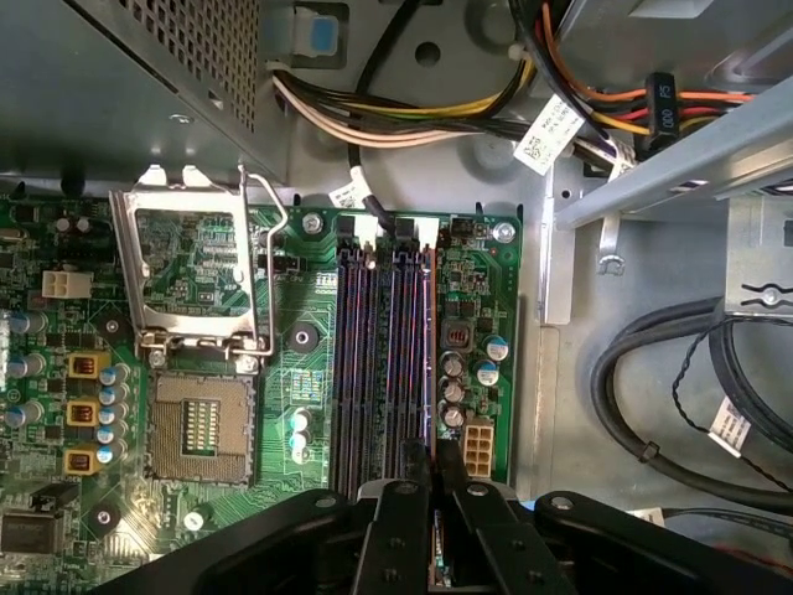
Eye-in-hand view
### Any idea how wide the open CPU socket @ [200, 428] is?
0.040 meters

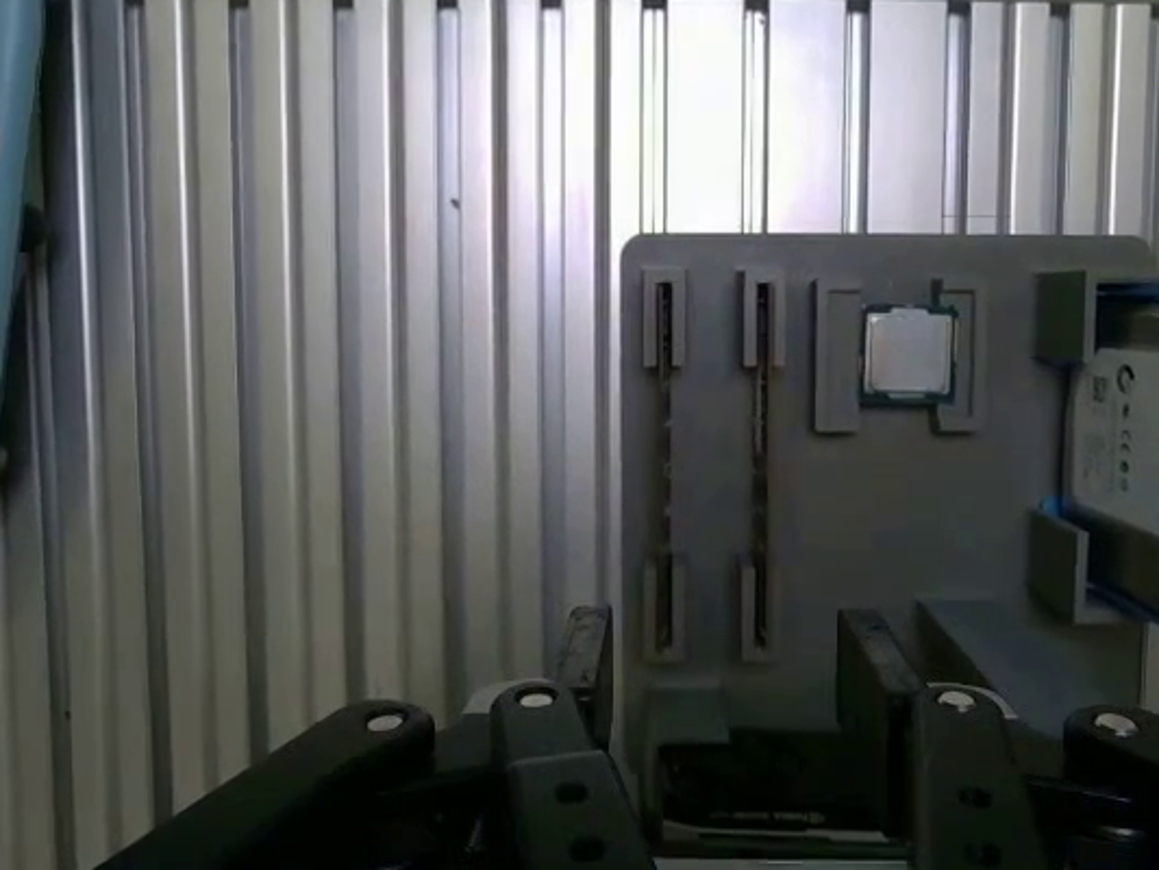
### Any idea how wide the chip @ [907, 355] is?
0.033 meters

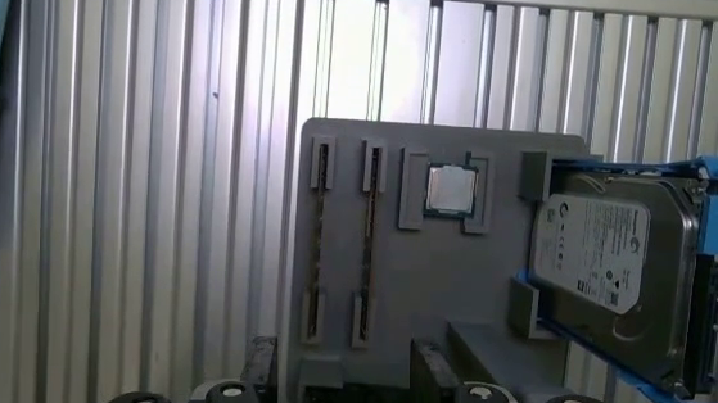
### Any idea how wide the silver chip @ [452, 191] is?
0.034 meters

